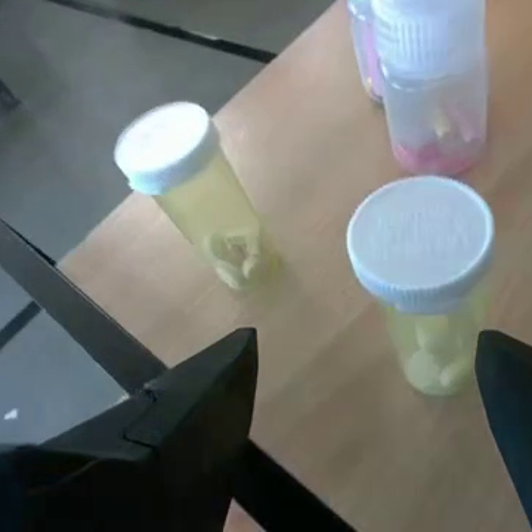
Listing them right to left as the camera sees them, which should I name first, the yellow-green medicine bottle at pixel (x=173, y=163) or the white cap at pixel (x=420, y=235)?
the white cap
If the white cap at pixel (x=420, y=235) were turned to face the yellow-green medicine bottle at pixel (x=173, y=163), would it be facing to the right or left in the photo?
left
